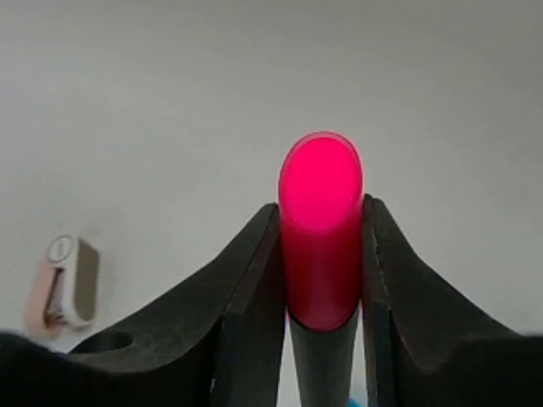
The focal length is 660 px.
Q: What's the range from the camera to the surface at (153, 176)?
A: About 51.4 centimetres
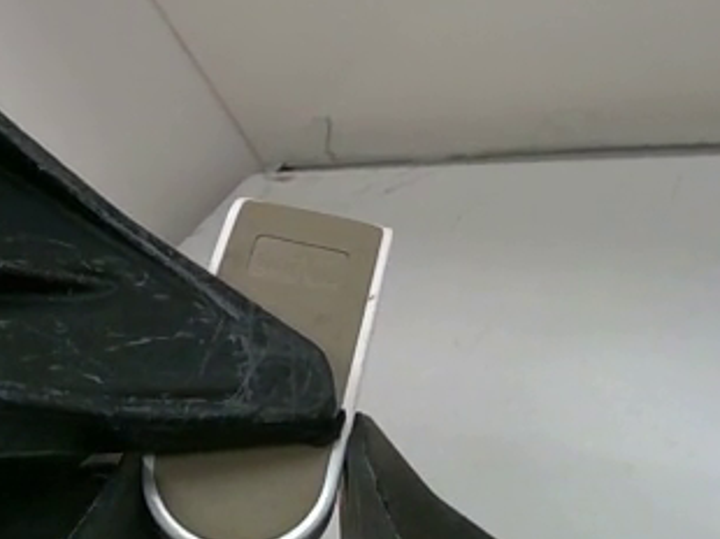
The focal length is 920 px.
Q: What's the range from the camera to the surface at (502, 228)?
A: About 61.4 centimetres
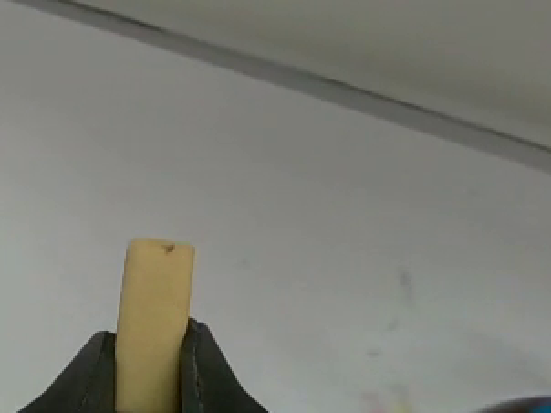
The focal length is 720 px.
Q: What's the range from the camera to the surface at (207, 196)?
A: About 46.8 centimetres
